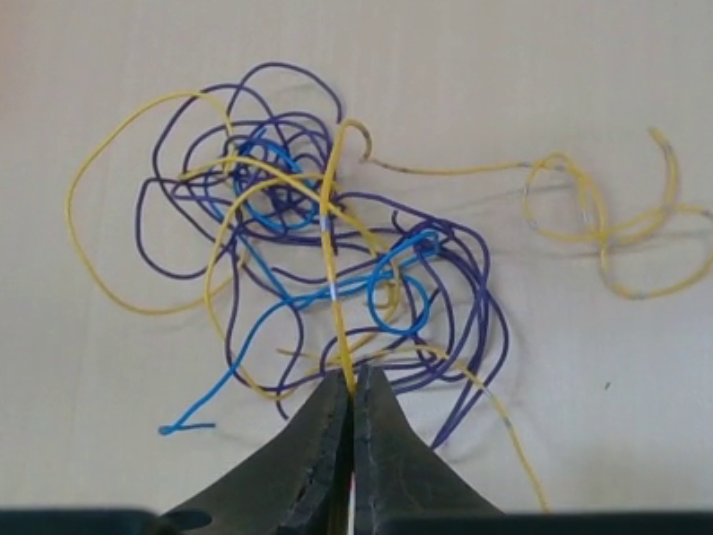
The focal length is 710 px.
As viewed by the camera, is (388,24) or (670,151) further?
(388,24)

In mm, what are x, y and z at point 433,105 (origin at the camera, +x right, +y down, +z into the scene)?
(33, -69, 305)

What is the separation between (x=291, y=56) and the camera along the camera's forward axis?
1.121 ft

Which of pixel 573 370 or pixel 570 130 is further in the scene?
pixel 570 130

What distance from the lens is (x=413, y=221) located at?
0.964 ft

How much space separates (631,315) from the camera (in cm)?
25.1

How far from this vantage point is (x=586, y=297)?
0.259 metres

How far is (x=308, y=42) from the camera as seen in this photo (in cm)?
34.0

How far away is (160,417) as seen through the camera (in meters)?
0.318

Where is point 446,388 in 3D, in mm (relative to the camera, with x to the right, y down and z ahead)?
(35, 47, 270)

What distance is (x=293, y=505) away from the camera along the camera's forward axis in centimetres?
7.8

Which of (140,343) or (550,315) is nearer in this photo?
(550,315)

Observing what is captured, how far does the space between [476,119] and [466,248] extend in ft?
0.185

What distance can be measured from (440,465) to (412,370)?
0.615 ft

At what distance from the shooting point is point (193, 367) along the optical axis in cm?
31.8

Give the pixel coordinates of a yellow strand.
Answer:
(336, 291)

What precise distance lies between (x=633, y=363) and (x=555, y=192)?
7.1 centimetres
